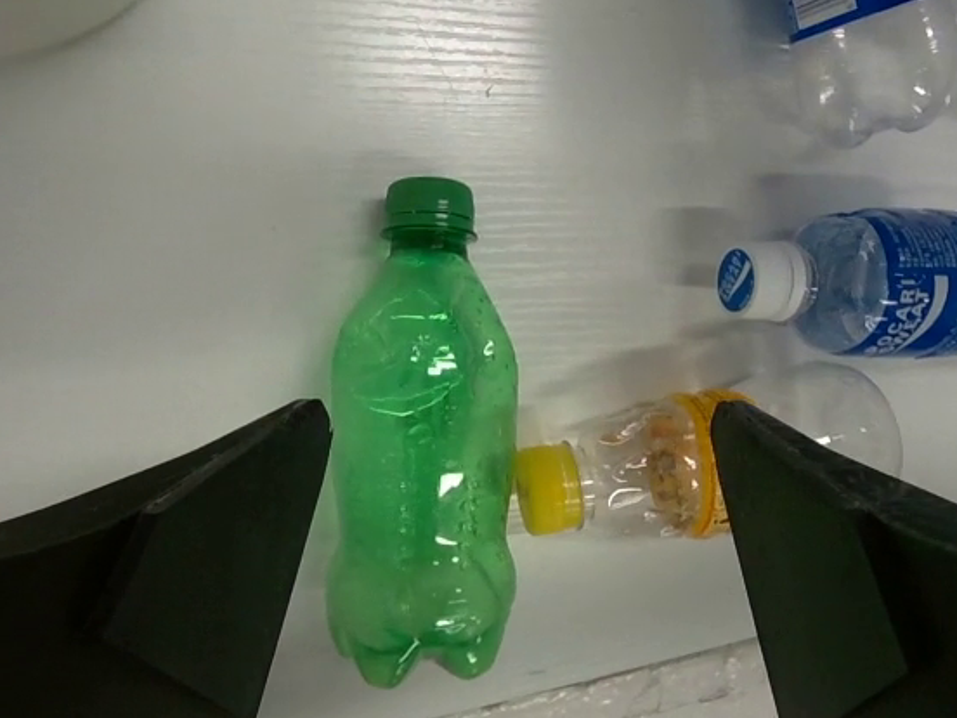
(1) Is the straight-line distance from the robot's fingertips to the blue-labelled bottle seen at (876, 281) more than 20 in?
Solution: no
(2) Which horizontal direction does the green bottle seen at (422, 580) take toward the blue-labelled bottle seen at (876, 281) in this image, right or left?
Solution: right
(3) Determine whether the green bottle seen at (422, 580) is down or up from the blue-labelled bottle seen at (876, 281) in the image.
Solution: down
